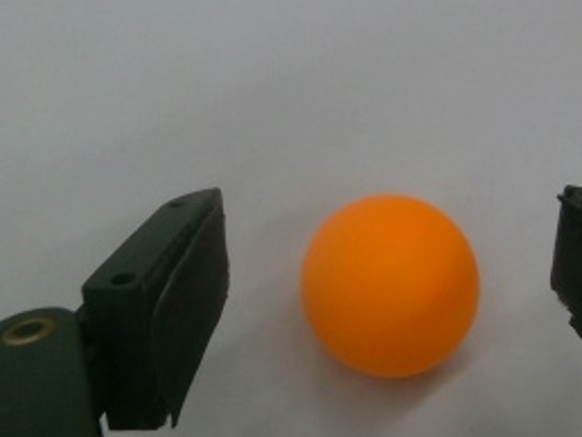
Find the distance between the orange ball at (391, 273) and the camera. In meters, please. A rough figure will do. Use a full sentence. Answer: The orange ball at (391, 273) lies at roughly 0.10 m from the camera.
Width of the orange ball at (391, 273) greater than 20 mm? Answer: yep
